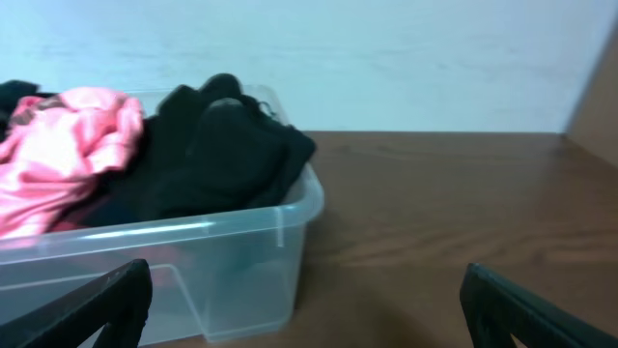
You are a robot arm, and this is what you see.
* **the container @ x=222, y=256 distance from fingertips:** 119 mm.
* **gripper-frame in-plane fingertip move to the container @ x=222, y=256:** 54 mm left, 61 mm down.
